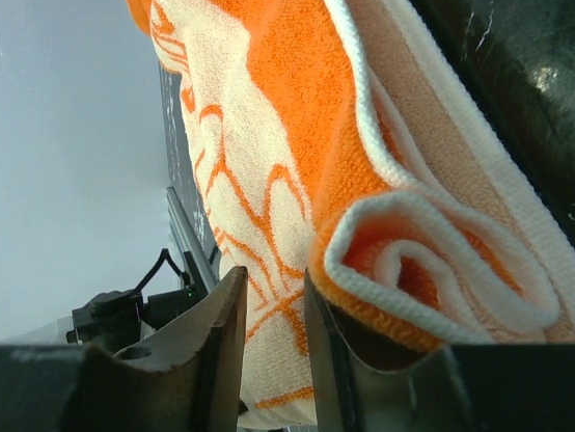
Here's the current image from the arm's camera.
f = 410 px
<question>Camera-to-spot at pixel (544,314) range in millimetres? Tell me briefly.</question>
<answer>About 78 mm from the camera.</answer>
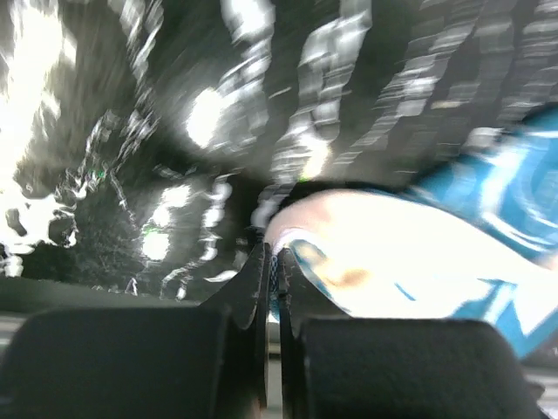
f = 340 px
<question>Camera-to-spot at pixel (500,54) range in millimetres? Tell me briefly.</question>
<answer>About 248 mm from the camera.</answer>
